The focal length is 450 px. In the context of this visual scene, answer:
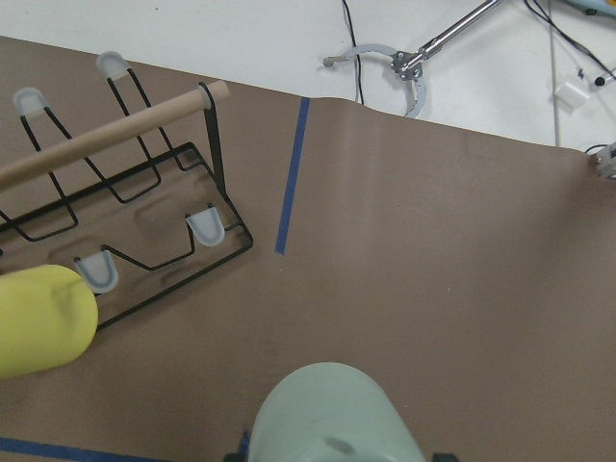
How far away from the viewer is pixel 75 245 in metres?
0.43

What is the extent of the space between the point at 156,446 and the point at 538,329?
396 millimetres

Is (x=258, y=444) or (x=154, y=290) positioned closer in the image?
(x=258, y=444)

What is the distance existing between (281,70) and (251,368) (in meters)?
0.44

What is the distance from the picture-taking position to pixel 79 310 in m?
0.32

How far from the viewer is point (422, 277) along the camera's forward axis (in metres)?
0.48

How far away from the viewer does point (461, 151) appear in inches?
21.06

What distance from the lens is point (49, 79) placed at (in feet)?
1.59

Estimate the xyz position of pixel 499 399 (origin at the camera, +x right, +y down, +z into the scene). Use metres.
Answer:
(0.190, 0.166, 0.446)

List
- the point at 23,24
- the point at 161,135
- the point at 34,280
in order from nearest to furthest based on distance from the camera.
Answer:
the point at 34,280 → the point at 161,135 → the point at 23,24

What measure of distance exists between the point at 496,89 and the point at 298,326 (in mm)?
503

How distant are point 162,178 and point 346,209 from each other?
0.651 ft

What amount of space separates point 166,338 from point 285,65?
1.447 ft

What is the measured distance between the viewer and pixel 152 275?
43.2 cm

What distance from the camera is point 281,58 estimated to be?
673mm

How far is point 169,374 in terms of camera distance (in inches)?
16.11

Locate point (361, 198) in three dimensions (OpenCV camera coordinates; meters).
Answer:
(0.059, -0.039, 0.496)

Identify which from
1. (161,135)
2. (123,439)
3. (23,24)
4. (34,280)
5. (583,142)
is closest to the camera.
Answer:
(34,280)

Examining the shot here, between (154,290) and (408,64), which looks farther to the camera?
(408,64)

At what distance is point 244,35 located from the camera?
2.222 feet

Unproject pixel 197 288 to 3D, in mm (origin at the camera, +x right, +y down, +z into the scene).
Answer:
(-108, 53, 437)

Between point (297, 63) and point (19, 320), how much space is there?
534mm

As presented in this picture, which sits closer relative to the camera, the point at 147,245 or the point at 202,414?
the point at 202,414
